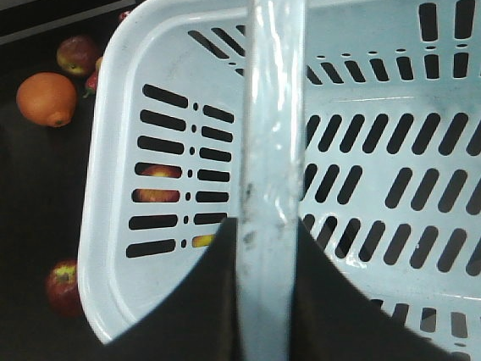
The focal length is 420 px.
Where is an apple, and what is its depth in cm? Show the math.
Position in the image: (61, 282)
Endpoints: (59, 261), (66, 316)
Size in the image = sqrt((66 - 59)^2 + (316 - 261)^2) = 55 px
Physical size ≈ 6.8 cm
Distance = focal length * physical size / size in the image = 420 * 6.8 / 55 = 51.9 cm
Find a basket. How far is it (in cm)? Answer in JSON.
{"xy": [420, 203], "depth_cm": 30.9}
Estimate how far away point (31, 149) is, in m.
0.75
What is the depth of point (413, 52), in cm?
25.3
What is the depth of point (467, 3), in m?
0.20
